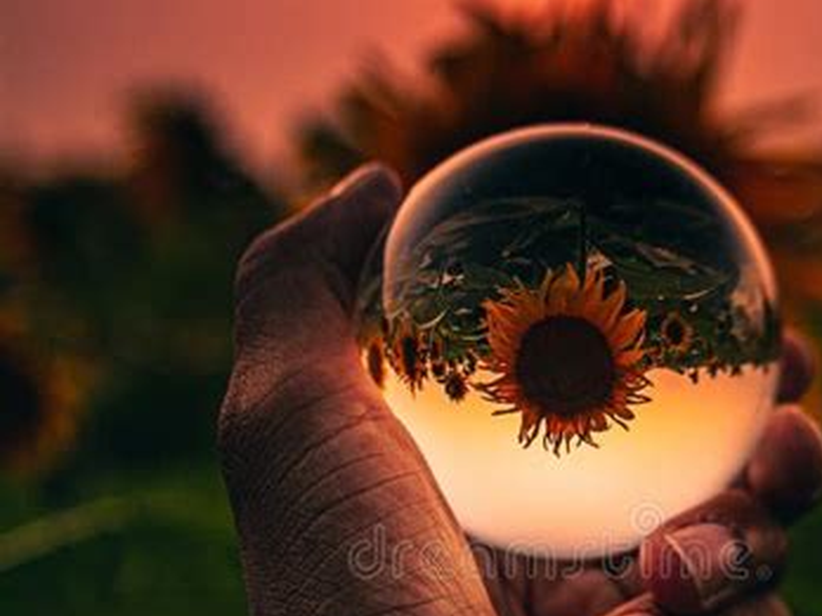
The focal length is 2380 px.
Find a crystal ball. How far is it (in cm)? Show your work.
Pixel: (572, 338)
Edge pixels: (520, 130), (624, 551)
Span in the image = √((624 - 520)² + (551 - 130)²) = 434 px
Actual span ≈ 8.0 cm
Distance = focal length · actual span / span in the image = 2380 · 8.0 / 434 = 43.9 cm
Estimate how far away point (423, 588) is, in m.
0.477
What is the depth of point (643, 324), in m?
0.434
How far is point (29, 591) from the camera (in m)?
0.609
